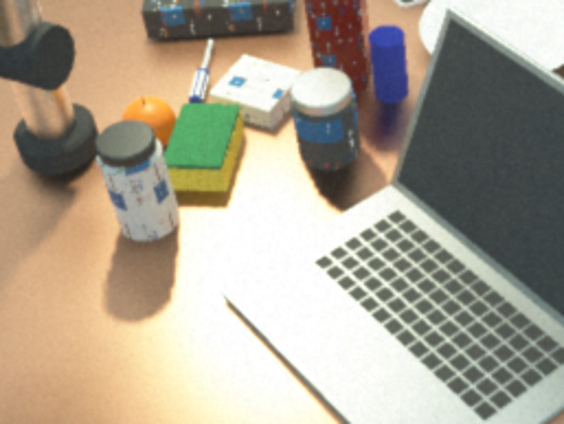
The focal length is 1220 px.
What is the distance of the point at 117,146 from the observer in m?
1.244

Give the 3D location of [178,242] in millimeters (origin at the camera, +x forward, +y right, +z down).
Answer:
(1308, -109, 33)

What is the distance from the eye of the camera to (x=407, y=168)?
1285mm

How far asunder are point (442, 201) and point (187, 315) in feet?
0.932

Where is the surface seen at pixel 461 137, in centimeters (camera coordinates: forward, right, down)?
(121.7, 18.0, -7.5)

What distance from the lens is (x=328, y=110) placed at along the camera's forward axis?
1.293 meters

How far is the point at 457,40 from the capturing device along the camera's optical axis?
1207mm

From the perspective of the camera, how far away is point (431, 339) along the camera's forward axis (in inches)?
45.33

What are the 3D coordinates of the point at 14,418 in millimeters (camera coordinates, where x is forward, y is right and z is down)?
(1171, -253, 196)

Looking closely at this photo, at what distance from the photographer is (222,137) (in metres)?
1.359

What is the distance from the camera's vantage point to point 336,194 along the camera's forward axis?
1328 millimetres

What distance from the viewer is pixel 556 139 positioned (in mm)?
1122

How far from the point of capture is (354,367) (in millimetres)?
1141
